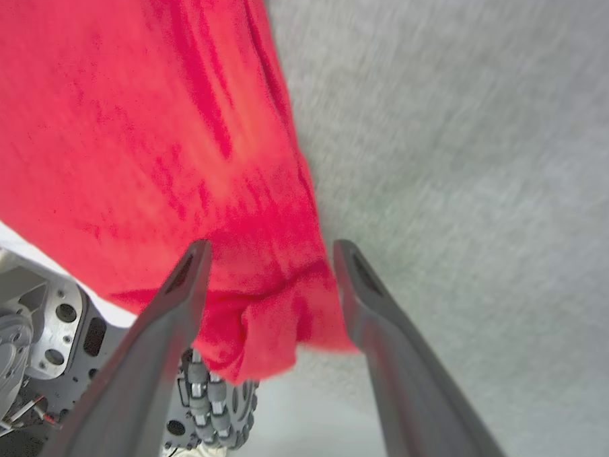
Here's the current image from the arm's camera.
For this image, determine the depth of the spot at (511,17). A rough figure will do. Reply in plain English.

95 mm from the camera.

The spot at (511,61) or the spot at (396,363): which one is farther away from the camera? Reply in plain English.

That's the spot at (511,61).

Find the depth of the spot at (327,112). A rough figure will do. Reply in plain English.

Close to 105 mm.

Tell me the distance from the viewpoint to the spot at (480,289). A rough figure will do. Reply in plain English.

I'd estimate 126 mm.

Depth reading at the spot at (398,78)? A rough figure will do. Reply in plain English.

Approximately 101 mm.

Find the distance between the spot at (339,62) and the camera. A rough figure will do. Reply in plain English.

About 100 mm.

